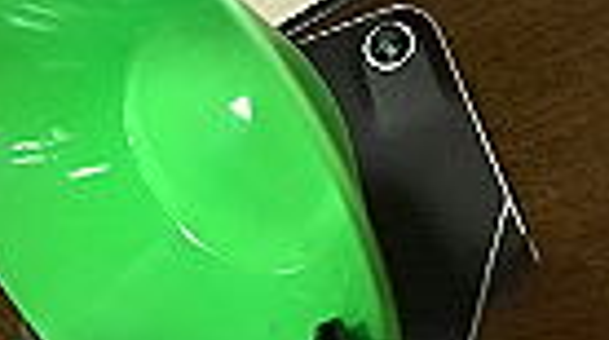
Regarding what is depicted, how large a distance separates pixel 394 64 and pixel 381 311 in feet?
1.270

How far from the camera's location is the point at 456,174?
0.405 metres

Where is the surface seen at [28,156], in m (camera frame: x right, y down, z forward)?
(-0.125, -0.006, 0.175)

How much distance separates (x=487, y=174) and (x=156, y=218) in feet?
1.069

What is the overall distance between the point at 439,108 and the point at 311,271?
1.036ft

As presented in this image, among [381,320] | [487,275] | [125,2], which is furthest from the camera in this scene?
[487,275]

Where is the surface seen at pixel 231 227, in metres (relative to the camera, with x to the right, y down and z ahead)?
(-0.034, 0.027, 0.183)

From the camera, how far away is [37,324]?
0.585ft

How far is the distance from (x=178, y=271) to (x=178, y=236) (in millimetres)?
17

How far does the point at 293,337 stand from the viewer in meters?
0.160

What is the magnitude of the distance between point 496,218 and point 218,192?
1.009ft

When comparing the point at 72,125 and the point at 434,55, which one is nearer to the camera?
the point at 72,125

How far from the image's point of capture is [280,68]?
94 mm

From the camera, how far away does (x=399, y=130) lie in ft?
1.424

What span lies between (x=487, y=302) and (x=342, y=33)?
12.83 inches

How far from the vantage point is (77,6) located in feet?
0.489

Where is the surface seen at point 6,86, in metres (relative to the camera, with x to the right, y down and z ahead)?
(-0.127, -0.036, 0.164)

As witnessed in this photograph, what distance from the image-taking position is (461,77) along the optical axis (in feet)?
1.475

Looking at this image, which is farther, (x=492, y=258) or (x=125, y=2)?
(x=492, y=258)

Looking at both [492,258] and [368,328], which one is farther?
[492,258]

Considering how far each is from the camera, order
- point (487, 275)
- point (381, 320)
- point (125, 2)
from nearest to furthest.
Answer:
1. point (381, 320)
2. point (125, 2)
3. point (487, 275)

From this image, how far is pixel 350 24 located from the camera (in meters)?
0.466

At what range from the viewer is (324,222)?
16.2 centimetres
